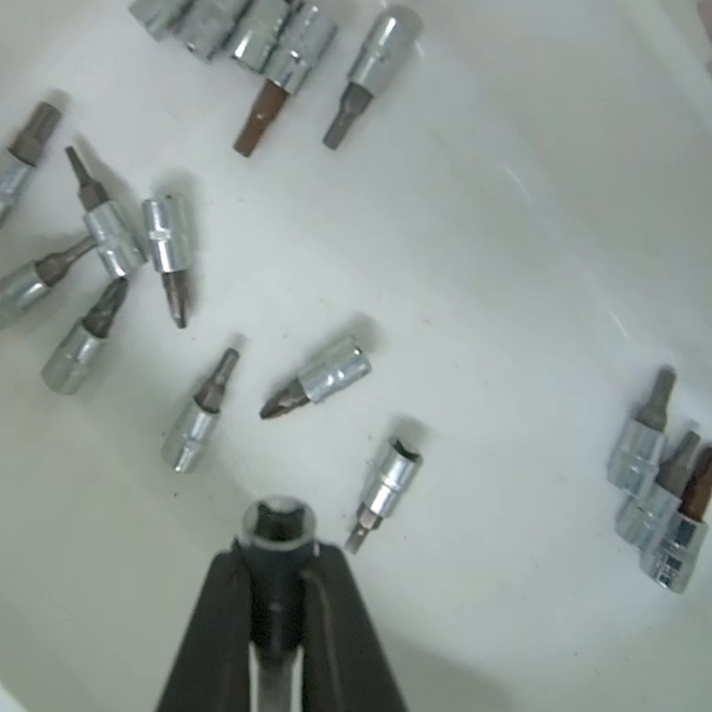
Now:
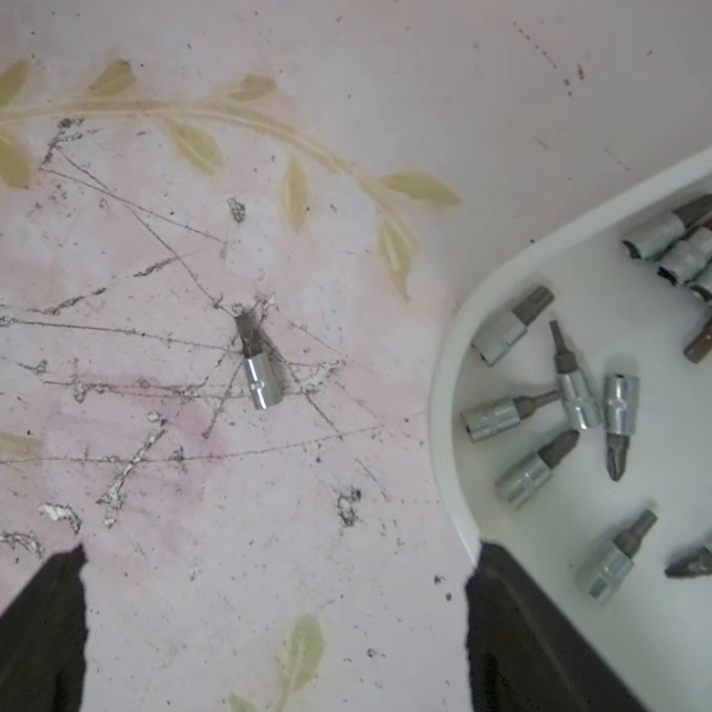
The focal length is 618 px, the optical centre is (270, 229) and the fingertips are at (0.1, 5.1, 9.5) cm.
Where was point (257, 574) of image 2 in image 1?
out of view
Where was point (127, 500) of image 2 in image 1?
out of view
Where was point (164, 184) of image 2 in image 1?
out of view
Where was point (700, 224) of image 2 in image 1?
out of view
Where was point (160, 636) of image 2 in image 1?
out of view
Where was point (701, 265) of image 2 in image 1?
[227, 26]
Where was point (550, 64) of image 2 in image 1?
out of view
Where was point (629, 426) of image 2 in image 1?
[186, 257]
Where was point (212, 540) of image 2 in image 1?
out of view
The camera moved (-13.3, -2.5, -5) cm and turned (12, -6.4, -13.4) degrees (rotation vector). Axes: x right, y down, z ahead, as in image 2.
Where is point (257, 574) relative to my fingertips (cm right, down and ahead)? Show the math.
In image 1: out of view, so can't triangulate
Estimated depth ~ 22.9 cm
Right of the camera ~ -0.5 cm
Down from the camera ~ 11.9 cm
From the fingertips = (right, down, depth) - fingertips = (-0.5, 11.9, 22.9) - (0.1, 5.1, 9.5) = (-0.6, 6.8, 13.4) cm
Would the fingertips close on that exact spot? no
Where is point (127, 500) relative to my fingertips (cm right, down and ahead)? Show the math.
In image 1: out of view, so can't triangulate
Estimated depth ~ 23.6 cm
Right of the camera ~ -5.5 cm
Down from the camera ~ 9.7 cm
From the fingertips = (right, down, depth) - fingertips = (-5.5, 9.7, 23.6) - (0.1, 5.1, 9.5) = (-5.6, 4.6, 14.1) cm
Would the fingertips close on that exact spot? no
